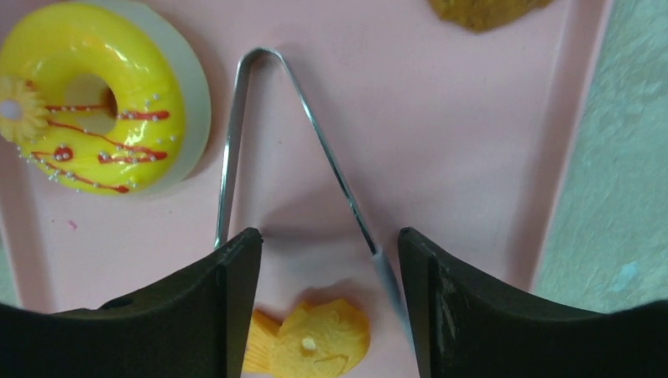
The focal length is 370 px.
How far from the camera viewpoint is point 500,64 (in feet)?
0.431

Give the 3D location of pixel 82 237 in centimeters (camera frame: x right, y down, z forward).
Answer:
(-11.4, 2.2, 16.3)

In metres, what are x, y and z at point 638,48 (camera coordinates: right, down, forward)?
(0.108, -0.050, 0.129)

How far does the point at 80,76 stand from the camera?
11.9 centimetres

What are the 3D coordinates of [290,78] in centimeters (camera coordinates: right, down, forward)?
(-1.6, -4.1, 13.5)

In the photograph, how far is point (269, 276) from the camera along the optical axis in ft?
0.535

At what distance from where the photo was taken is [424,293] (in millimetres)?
109

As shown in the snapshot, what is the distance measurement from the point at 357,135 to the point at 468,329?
0.087m

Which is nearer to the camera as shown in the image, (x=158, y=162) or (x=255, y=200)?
(x=158, y=162)

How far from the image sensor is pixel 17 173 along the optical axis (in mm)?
154

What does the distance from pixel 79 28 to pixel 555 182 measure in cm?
17.4

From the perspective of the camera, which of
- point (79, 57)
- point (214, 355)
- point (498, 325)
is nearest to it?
point (498, 325)

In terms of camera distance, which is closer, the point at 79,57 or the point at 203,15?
the point at 79,57

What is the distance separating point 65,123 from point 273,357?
0.399 ft

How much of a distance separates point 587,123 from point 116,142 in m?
0.169

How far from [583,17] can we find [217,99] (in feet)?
0.438

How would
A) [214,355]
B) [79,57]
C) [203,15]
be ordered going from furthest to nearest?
[203,15] > [79,57] > [214,355]

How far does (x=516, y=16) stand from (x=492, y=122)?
0.036 meters

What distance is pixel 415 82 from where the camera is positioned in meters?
0.135

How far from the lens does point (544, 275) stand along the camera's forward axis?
15.5 cm

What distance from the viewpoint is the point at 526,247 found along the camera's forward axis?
15.0cm

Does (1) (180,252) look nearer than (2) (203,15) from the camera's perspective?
No

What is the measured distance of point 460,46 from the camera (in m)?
0.131
